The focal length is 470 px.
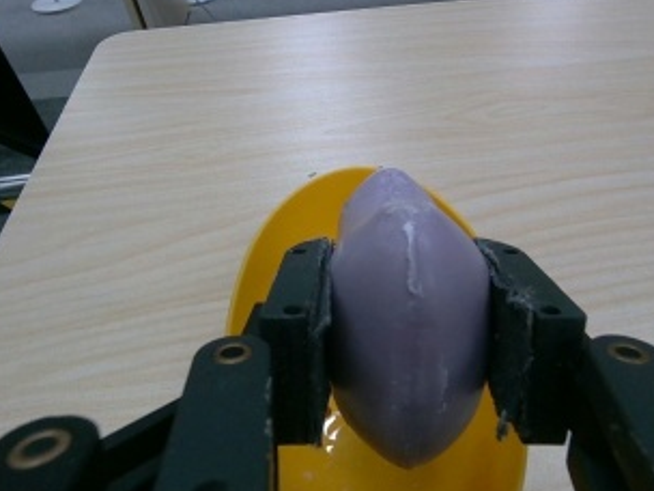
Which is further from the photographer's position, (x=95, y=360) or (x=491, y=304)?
(x=95, y=360)

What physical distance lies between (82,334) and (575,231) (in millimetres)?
219

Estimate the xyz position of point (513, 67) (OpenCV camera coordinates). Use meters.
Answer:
(0.128, -0.122, 0.310)

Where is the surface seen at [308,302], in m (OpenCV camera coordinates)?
(-0.003, 0.009, 0.078)

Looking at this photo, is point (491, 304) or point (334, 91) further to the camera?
point (334, 91)

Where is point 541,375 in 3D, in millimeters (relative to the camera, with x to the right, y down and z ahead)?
(33, 20, 70)

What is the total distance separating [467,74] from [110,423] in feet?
0.928

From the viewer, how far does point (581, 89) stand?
28.9 centimetres

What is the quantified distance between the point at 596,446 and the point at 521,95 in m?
0.271

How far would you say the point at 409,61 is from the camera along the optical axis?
0.323m

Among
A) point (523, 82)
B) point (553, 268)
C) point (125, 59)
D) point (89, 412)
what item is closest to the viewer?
point (89, 412)

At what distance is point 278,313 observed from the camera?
0.075 metres

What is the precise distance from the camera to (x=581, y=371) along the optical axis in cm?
6.6

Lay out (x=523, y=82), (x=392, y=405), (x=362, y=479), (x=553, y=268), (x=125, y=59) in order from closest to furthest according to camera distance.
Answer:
1. (x=392, y=405)
2. (x=362, y=479)
3. (x=553, y=268)
4. (x=523, y=82)
5. (x=125, y=59)

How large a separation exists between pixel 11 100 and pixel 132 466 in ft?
3.919

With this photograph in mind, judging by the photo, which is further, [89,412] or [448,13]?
[448,13]

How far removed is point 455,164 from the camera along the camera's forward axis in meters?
0.248

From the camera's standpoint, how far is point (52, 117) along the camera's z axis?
4.718 ft

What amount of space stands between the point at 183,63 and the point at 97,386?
0.242 m

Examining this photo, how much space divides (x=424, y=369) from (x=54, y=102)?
1728 mm

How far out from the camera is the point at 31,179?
263 mm

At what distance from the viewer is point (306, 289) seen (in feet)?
0.271

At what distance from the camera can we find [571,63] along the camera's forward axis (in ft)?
1.019
